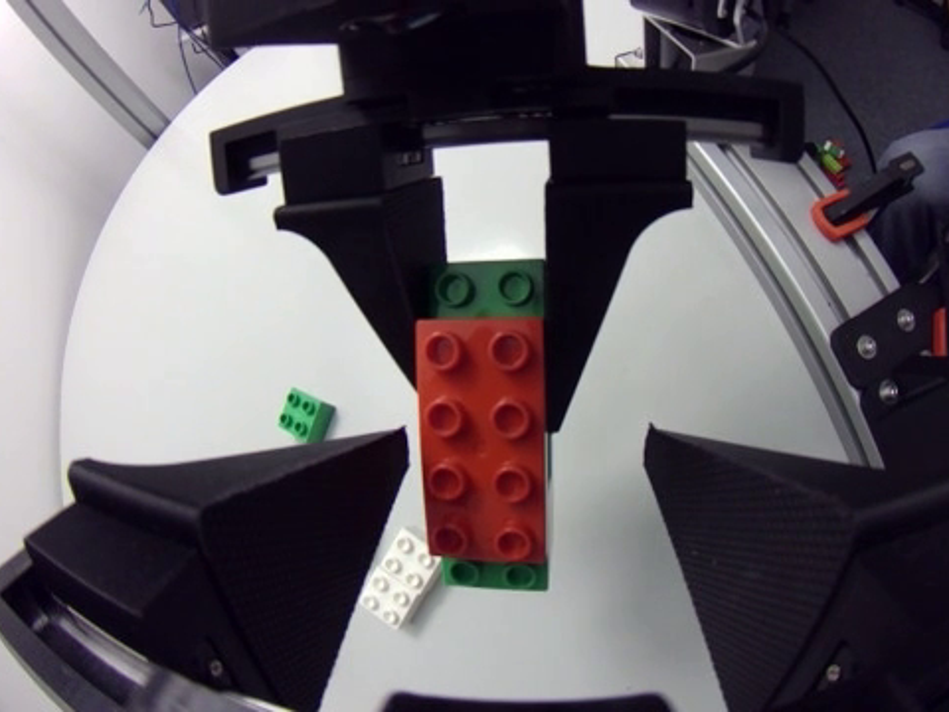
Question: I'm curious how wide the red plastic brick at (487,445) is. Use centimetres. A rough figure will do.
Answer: Roughly 3 cm

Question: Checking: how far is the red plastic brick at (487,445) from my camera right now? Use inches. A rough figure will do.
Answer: Roughly 4 in

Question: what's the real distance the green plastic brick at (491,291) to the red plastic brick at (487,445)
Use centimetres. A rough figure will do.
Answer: Roughly 4 cm

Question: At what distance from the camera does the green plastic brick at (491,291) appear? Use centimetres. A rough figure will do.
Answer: Roughly 11 cm

